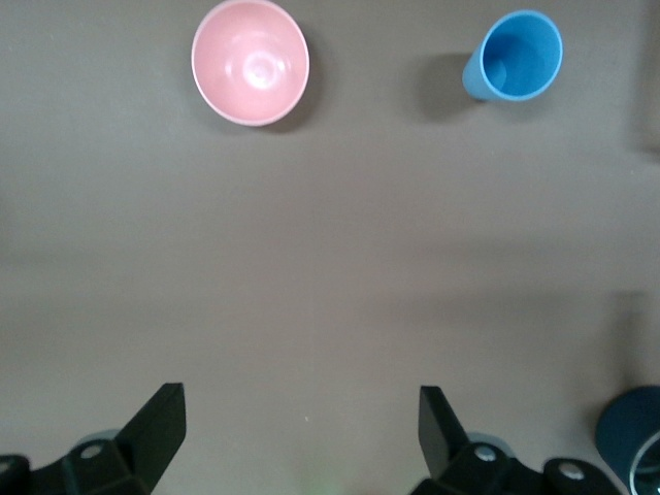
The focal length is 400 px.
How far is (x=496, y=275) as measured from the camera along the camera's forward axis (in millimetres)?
559

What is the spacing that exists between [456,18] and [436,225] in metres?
0.258

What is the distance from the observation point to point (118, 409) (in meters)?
0.621

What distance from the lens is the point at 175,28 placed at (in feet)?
1.620

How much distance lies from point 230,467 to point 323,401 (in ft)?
0.643

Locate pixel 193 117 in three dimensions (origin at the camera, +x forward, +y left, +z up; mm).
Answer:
(518, 181, 172)

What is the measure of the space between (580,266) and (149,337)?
630mm

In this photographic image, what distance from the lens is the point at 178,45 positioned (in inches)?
19.62

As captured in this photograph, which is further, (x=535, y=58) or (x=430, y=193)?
(x=430, y=193)

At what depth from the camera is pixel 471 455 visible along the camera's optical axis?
0.341 ft

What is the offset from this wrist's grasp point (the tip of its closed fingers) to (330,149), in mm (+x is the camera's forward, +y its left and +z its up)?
(360, -8, 191)

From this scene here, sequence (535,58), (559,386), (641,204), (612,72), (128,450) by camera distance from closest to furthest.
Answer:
(128,450) → (535,58) → (612,72) → (641,204) → (559,386)

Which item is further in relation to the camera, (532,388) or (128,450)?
(532,388)

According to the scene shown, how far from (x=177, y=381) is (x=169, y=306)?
0.398ft

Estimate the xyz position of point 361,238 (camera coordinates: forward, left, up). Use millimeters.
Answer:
(551, -40, 14)

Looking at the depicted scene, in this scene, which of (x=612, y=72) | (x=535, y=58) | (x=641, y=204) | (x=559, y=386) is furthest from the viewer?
(x=559, y=386)

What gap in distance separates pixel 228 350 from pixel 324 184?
0.284 m

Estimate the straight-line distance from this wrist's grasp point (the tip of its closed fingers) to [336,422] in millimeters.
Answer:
501

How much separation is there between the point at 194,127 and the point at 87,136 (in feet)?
0.478

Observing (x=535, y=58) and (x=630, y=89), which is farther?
(x=630, y=89)

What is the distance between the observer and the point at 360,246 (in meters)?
0.554

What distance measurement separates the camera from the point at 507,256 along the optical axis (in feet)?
1.813

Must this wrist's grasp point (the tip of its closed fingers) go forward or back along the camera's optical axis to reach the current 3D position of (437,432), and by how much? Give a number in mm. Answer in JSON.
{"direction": "back", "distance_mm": 44}

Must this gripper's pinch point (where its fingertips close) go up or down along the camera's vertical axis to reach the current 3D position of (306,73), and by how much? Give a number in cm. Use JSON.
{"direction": "up", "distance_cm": 26.0}

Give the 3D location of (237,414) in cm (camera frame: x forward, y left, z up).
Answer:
(61.9, 14.8, -25.7)

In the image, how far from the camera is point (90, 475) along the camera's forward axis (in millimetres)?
96

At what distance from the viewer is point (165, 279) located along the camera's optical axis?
0.569 meters
